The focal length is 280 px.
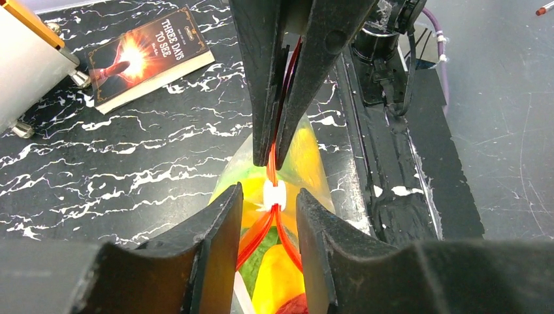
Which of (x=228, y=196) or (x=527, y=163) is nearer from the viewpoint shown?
(x=228, y=196)

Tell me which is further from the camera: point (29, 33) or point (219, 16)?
point (219, 16)

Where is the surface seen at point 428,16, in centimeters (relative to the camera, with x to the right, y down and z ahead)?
(24.5, -22.3, 43.6)

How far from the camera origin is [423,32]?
440 mm

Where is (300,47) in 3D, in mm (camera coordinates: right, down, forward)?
(11, -46, 114)

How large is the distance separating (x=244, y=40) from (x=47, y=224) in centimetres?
46.8

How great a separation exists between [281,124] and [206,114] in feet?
1.085

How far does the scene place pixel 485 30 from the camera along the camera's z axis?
0.431 m

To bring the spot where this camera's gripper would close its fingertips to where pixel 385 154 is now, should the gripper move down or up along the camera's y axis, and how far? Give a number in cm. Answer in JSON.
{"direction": "up", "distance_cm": 2.6}

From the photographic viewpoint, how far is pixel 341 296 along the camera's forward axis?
58 millimetres

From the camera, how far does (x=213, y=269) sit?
0.085 metres

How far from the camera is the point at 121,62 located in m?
0.489

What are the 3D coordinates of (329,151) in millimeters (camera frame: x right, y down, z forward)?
(81, -12, 397)

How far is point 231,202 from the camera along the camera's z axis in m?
0.122

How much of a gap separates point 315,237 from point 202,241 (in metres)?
0.033

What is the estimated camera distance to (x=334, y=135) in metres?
0.405

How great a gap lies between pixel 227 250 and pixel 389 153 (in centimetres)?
33.5

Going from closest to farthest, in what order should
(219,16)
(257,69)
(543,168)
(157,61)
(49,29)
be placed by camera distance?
(257,69) → (543,168) → (49,29) → (157,61) → (219,16)

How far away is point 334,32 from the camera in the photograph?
0.330 feet

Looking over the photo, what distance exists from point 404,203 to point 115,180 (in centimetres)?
41.2

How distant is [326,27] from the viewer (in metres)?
0.099

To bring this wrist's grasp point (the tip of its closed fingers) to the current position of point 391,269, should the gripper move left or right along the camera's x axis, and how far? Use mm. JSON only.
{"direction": "right", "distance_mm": 19}

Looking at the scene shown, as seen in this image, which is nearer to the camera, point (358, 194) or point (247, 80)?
point (247, 80)

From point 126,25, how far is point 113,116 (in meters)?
0.198

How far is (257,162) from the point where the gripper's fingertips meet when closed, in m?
0.018

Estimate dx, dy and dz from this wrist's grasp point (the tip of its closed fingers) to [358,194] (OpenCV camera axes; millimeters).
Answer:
(117, 27, 224)

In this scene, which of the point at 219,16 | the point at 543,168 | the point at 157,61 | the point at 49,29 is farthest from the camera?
the point at 219,16
